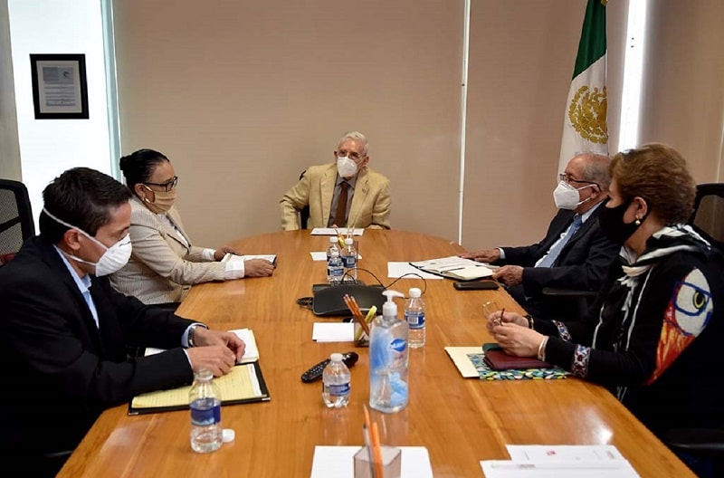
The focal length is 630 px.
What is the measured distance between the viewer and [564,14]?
4375mm

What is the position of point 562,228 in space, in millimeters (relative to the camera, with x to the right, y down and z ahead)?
(982, -51, 3082)

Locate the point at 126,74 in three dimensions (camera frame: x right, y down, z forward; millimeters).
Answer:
(-1636, -1140, 4367)

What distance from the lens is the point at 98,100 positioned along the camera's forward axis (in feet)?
14.5

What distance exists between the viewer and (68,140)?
443 centimetres

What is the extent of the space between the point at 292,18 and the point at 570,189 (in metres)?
2.48

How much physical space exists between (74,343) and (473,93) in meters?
3.62

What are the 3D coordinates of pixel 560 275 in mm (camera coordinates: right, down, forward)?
(822, 152, 2605)

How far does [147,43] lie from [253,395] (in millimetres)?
3574

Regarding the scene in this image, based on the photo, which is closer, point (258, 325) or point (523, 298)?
point (258, 325)

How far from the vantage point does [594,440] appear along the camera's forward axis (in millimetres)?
1251

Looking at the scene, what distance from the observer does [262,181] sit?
179 inches

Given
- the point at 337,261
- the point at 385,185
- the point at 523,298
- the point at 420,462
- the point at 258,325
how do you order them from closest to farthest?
the point at 420,462 < the point at 258,325 < the point at 337,261 < the point at 523,298 < the point at 385,185

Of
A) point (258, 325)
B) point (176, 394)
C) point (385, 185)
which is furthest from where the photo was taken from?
point (385, 185)

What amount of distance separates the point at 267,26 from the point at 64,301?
10.9ft

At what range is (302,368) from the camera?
162 cm

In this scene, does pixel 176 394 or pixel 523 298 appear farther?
pixel 523 298

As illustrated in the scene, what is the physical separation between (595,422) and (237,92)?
3.68 meters

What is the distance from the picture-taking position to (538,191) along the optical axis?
463 cm

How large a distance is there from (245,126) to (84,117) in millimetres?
1120

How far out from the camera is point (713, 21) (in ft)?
11.3

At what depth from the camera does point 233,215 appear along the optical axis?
460 centimetres

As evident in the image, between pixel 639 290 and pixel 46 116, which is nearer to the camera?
pixel 639 290
